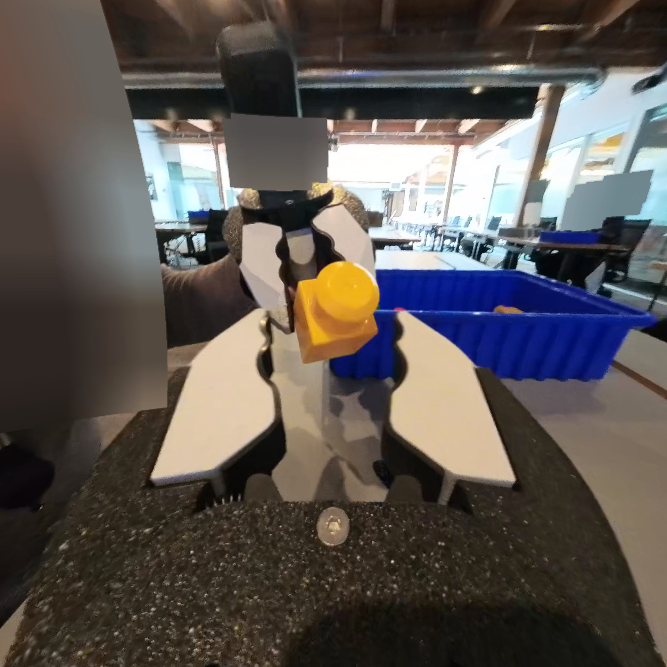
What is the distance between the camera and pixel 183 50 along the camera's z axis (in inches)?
148.59

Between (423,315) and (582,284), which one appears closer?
(423,315)

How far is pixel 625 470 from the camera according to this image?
0.254m

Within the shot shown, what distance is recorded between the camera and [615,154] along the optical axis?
4.500m

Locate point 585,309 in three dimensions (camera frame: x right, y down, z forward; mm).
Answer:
(384, -37, 428)

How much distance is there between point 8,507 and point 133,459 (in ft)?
0.789

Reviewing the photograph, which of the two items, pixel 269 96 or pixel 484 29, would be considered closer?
pixel 269 96

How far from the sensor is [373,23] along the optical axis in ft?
11.723

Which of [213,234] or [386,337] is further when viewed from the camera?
[213,234]

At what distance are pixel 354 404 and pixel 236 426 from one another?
27.5cm

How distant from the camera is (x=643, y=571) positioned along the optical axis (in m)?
0.181

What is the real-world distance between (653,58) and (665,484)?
6487mm

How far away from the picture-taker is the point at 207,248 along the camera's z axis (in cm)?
341.5

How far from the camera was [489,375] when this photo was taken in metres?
0.087

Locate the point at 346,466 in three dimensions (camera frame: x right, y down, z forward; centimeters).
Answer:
(1.2, 11.9, 25.2)

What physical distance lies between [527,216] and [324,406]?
383.6 cm

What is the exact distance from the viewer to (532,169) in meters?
4.362
